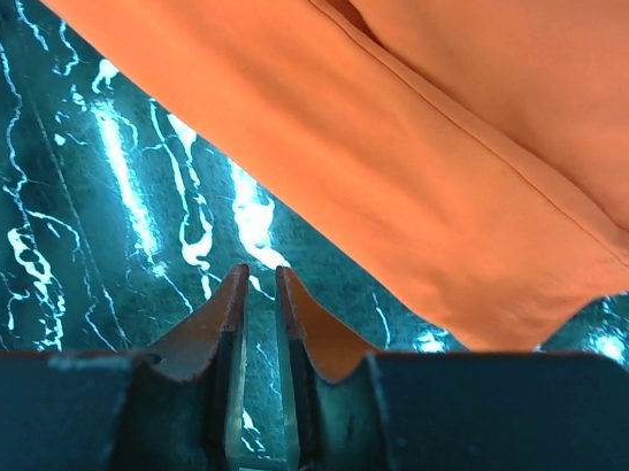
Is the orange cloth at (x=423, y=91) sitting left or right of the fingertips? right
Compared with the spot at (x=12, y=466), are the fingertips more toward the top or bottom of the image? top
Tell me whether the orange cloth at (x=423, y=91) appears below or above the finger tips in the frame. above
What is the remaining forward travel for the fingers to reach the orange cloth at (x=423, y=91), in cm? 7.5 cm
